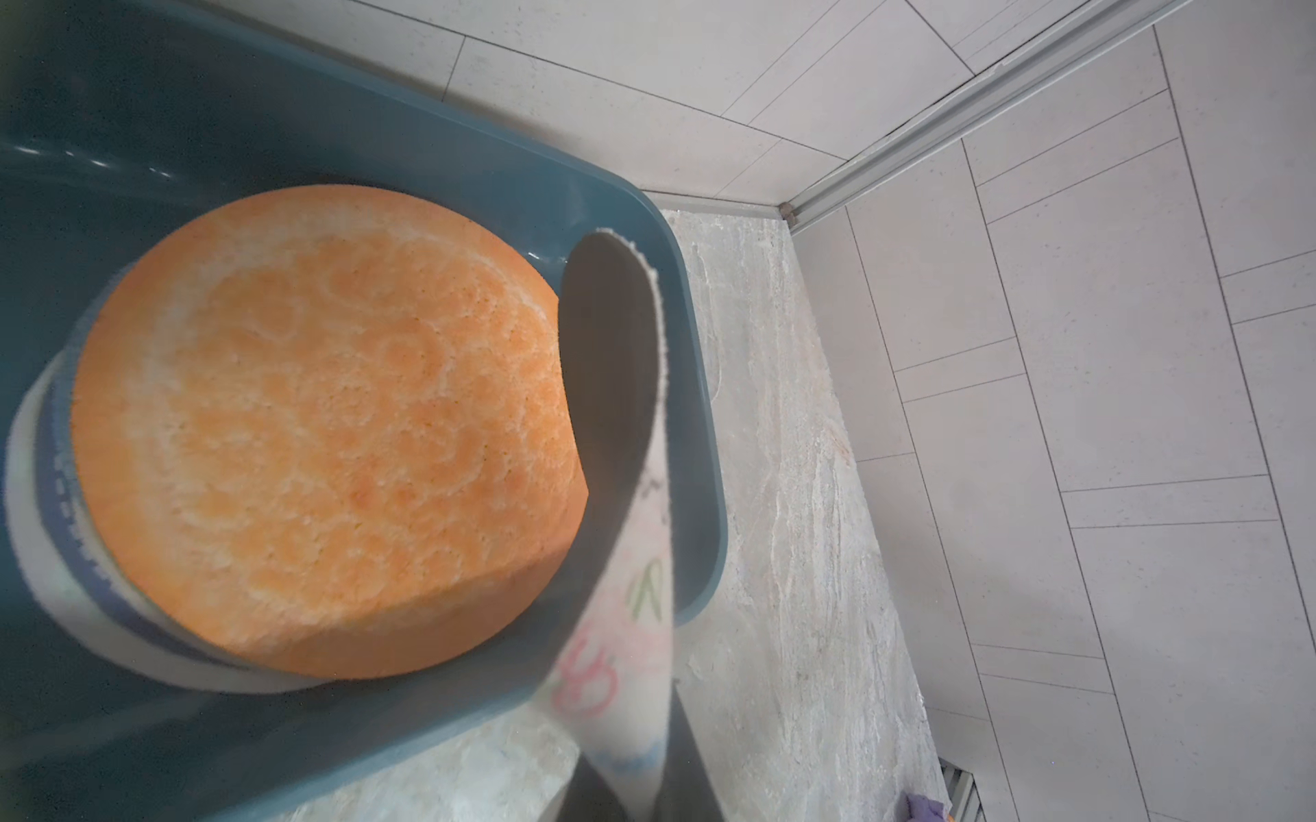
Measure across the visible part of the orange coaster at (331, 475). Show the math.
Physical span ≈ 20.6 cm
Opposite edges: (285, 189), (362, 677)
Span in the image = √((362 − 285)² + (677 − 189)²) = 494 px
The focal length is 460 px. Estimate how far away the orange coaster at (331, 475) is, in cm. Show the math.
Depth = focal length × physical span / span in the image = 460 × 20.6 / 494 = 19.2 cm
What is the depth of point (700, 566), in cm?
27.9
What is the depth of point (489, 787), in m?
0.239
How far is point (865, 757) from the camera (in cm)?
45.3
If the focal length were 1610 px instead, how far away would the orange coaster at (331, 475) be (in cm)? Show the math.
Depth = focal length × physical span / span in the image = 1610 × 20.6 / 494 = 67.1 cm
